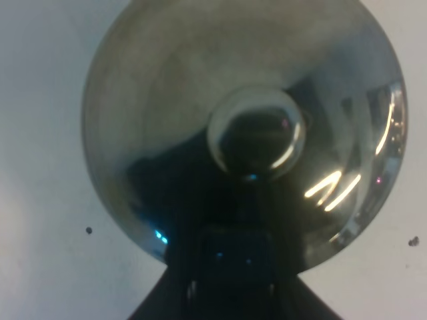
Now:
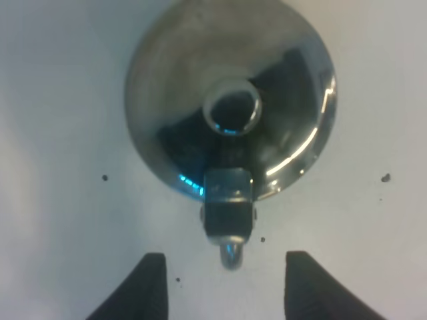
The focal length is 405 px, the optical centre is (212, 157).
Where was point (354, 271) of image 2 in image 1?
out of view
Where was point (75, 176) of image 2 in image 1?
[54, 225]
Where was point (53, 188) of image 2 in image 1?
[28, 237]
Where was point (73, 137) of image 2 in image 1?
[53, 181]
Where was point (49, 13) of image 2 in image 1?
[31, 41]
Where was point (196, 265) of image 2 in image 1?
out of view
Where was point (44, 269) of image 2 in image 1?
out of view
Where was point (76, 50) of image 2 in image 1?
[60, 84]
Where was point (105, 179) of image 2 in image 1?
[88, 229]
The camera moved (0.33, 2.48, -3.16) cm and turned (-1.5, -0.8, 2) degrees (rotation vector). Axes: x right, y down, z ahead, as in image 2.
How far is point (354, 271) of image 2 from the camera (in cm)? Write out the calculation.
In image 1: out of view, so can't triangulate
Depth ≈ 28.5 cm
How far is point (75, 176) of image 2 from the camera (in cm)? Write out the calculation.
In image 1: (54, 225)
Lens distortion: small
Corrected for the turn = (54, 225) rotated by (1.5, 0.8, -2) degrees = (63, 219)
Disparity in y = 219 − 176 = 43 px
Pixels from centre = 219 − 157 = 62 px
Depth = (focal length × move down − pixels from centre × move ahead) / disparity = (405 × 2.48 − 62 × (-3.16)) / 43 = (1004.4 − (-195.92)) / 43 = 1200.32 / 43 = 27.9 cm
